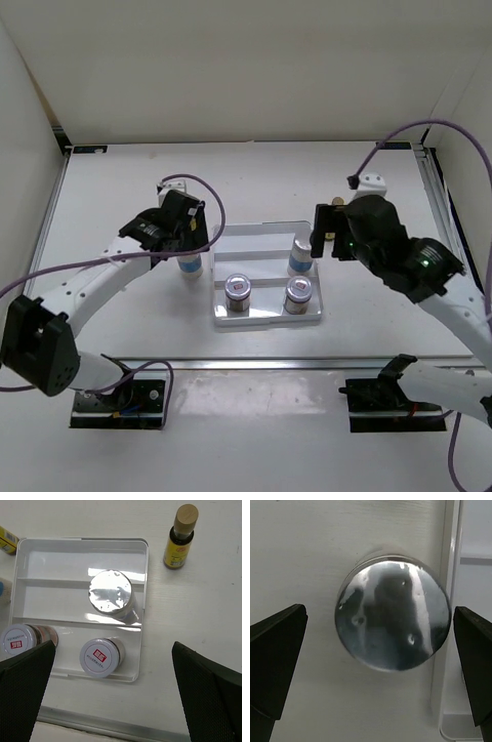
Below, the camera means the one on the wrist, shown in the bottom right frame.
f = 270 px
Operator: Compute the distance from the fingertips to the silver-capped white bottle at 393,620. I need it in mm.
Robot: Close to 24 mm.
